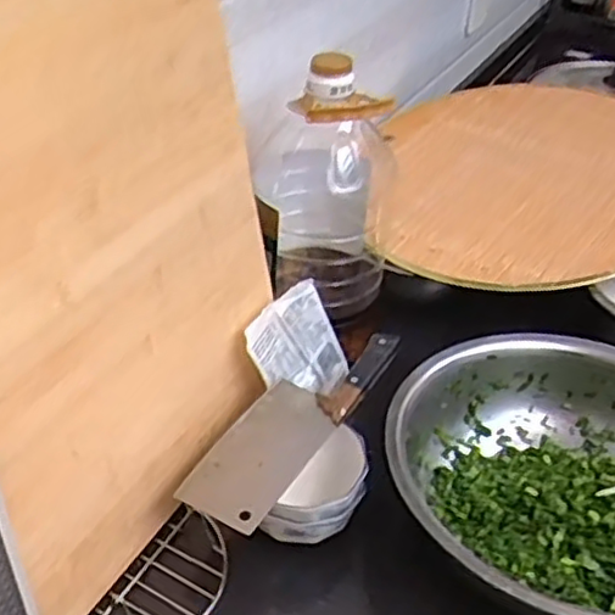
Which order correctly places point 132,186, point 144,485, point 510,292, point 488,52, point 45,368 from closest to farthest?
point 45,368 → point 132,186 → point 144,485 → point 510,292 → point 488,52

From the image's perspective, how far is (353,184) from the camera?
803mm

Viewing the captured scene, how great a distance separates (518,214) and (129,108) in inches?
24.07

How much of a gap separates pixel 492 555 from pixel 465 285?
37.3 centimetres

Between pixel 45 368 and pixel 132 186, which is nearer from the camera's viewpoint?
pixel 45 368

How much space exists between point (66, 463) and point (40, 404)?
6.6cm

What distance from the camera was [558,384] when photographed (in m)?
0.872

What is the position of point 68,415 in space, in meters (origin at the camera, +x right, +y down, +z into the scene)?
(-0.193, 0.087, 0.602)

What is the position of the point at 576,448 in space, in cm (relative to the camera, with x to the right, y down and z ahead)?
(28.9, 15.5, 86.7)

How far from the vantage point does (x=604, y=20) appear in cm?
198.1

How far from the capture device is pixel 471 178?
1.129 meters

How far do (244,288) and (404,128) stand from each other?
1.605 feet

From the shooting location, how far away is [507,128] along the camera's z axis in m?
1.193

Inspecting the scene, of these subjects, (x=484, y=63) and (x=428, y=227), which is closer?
(x=428, y=227)

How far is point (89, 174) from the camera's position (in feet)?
1.940

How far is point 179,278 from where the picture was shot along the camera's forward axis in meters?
0.701

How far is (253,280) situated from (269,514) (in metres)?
0.259

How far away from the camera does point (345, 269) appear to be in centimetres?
88.4

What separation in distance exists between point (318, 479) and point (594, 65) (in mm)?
948

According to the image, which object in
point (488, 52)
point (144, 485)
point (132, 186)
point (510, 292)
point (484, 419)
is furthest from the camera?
point (488, 52)

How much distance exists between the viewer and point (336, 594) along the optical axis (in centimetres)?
71.8

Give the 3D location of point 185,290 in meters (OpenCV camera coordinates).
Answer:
(-0.114, -0.016, 0.713)

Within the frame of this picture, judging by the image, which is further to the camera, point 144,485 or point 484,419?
point 484,419
